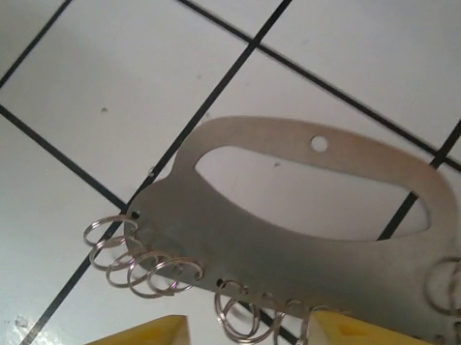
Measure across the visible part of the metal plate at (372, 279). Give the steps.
Actual size ≈ 13.5 cm
Edge pixels: (148, 187), (456, 249)
Size in the image = sqrt((456 - 148)^2 + (249 - 187)^2) = 314 px
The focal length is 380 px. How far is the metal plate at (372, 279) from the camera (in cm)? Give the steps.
Distance from the camera = focal length * actual size / size in the image = 380 * 13.5 / 314 = 16.3 cm
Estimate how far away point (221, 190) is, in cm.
17.3
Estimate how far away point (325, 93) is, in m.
0.175
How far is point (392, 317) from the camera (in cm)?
15.4
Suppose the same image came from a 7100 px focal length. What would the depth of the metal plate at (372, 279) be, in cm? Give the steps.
Distance from the camera = focal length * actual size / size in the image = 7100 * 13.5 / 314 = 305.3 cm
